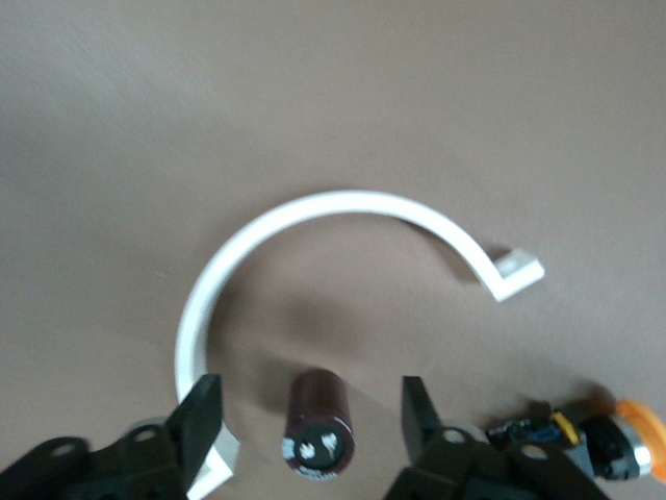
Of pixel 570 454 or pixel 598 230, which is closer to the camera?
pixel 570 454

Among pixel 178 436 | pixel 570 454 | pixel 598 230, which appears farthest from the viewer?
pixel 598 230

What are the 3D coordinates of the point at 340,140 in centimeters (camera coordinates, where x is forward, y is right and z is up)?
(19.3, 0.2, 5.5)

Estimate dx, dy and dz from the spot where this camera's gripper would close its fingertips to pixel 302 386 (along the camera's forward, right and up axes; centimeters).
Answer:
(2.8, -0.6, -0.1)

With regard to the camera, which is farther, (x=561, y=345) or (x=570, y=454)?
(x=561, y=345)

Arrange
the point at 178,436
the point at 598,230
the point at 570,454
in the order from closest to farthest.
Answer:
the point at 178,436 < the point at 570,454 < the point at 598,230

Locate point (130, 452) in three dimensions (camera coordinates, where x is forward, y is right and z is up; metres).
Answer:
(0.104, -0.053, -0.051)

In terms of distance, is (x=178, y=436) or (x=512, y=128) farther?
(x=512, y=128)

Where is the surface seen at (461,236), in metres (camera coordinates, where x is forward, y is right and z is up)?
(0.179, 0.055, 0.008)

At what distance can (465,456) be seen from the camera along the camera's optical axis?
103mm

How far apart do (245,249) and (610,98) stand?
19.0 cm

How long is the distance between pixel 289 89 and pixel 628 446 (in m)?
0.23

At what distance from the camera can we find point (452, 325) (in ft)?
0.68

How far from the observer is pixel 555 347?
21.0 centimetres

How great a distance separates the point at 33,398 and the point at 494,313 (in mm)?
238

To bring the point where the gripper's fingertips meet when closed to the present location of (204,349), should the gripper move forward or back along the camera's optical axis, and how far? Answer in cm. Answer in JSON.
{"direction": "forward", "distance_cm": 3.0}

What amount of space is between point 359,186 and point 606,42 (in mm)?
138

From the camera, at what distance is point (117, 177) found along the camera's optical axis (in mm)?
191

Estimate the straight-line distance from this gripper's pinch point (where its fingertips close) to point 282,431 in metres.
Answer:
0.06

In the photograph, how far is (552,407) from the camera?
0.701 feet

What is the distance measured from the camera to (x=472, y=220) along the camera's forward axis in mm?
200

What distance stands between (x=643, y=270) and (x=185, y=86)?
246mm

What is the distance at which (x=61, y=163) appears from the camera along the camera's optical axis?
189mm

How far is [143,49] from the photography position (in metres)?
0.18

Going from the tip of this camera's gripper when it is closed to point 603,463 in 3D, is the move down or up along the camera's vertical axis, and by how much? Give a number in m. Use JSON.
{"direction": "down", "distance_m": 0.036}

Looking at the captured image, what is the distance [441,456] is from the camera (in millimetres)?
102

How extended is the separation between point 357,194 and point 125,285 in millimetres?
122
